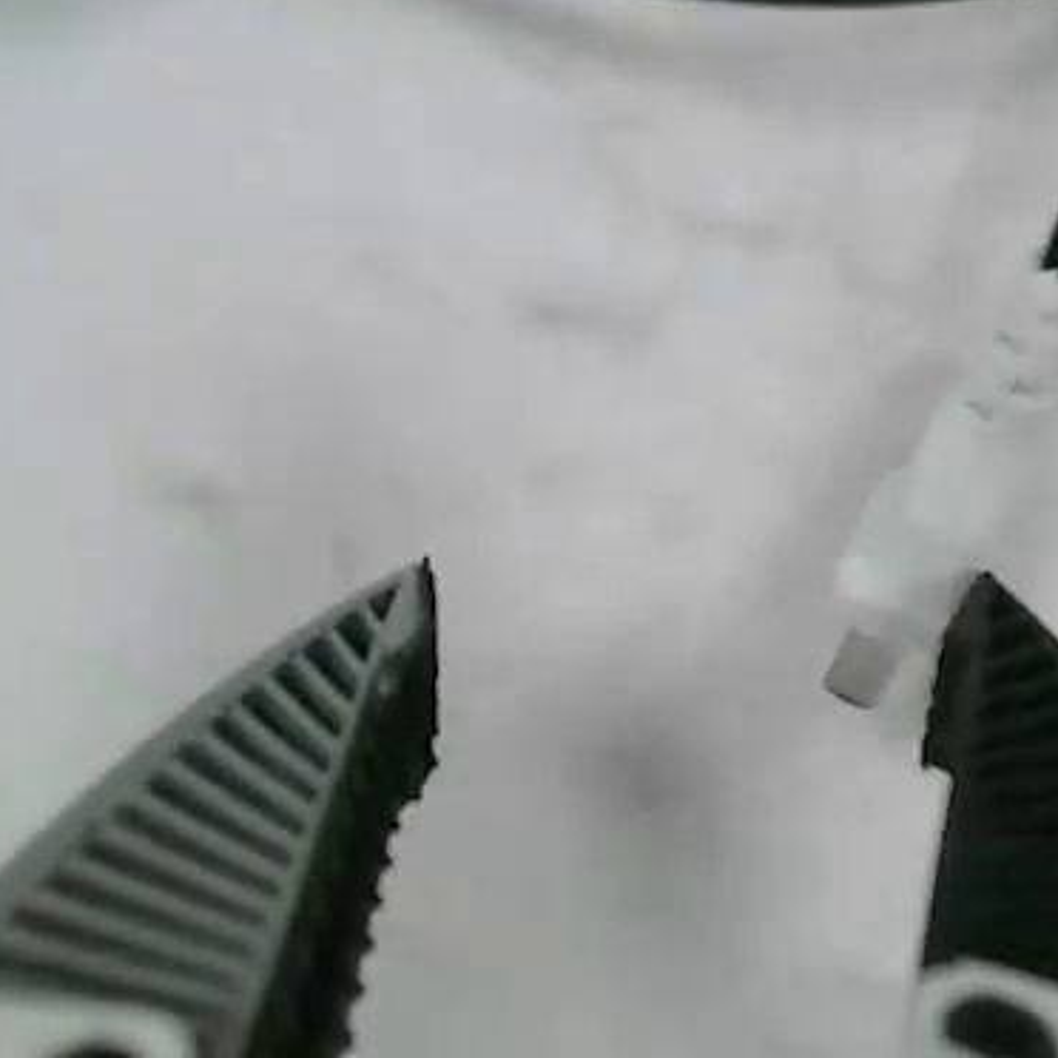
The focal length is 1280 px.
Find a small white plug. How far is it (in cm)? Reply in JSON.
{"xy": [928, 530], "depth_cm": 14.3}
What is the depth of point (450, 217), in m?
0.16
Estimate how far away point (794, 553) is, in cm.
15.2
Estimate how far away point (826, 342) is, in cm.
14.3
